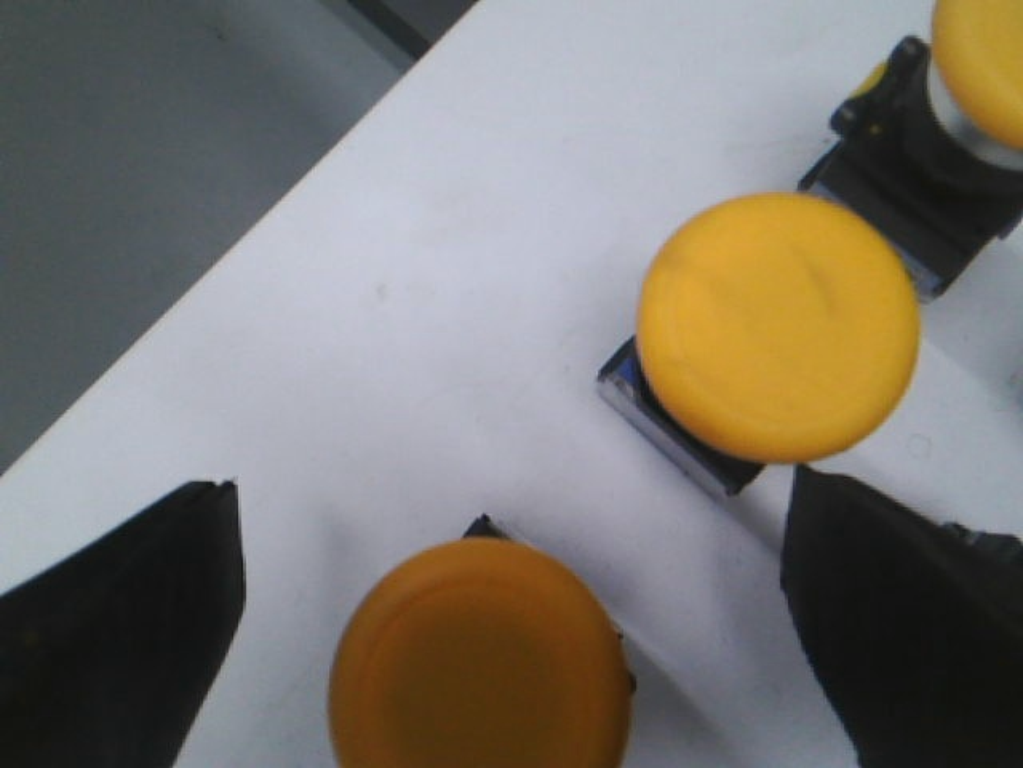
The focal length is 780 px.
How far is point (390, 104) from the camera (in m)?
0.198
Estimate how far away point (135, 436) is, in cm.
18.3
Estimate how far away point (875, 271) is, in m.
0.109
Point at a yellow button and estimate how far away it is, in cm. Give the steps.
Pixel: (779, 324)
Edge pixels: (638, 328), (918, 328)
Span in the image = 918 - 638 = 280 px
Actual span ~ 3.8 cm
Distance = focal length * actual span / span in the image = 780 * 3.8 / 280 = 10.6 cm
